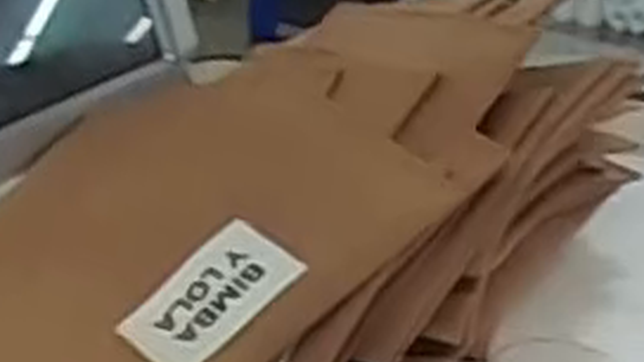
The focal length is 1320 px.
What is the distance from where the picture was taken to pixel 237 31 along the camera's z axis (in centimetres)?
219.2

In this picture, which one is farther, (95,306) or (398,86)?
(398,86)

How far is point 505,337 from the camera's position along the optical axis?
0.532 meters

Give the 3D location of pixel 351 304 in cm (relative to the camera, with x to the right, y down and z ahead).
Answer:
(1.0, 4.2, 45.5)

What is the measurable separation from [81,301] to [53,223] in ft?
0.166

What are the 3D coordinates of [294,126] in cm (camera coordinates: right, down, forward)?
(-1.0, -2.1, 51.0)

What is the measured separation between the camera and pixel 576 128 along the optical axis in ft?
1.749

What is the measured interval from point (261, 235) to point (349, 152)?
45 millimetres

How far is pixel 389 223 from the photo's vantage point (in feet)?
1.525

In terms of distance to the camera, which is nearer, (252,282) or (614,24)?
(252,282)

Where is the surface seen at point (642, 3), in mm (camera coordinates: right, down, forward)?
(430, -239, 1751)

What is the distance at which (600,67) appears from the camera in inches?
21.27

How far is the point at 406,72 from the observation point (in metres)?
0.526

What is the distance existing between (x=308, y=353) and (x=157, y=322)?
5.4 cm

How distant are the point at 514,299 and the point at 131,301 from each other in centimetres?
16.5

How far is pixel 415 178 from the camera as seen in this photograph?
479 mm

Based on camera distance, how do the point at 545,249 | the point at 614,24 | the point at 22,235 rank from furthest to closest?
the point at 614,24 > the point at 545,249 > the point at 22,235

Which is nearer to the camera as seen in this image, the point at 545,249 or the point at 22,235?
the point at 22,235

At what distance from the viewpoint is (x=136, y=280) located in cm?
47.7

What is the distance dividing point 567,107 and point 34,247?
0.694 ft

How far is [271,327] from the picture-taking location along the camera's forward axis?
0.449m

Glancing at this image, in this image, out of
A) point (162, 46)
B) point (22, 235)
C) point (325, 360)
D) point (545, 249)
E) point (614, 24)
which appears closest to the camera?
point (325, 360)

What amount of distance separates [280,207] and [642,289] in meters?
0.179
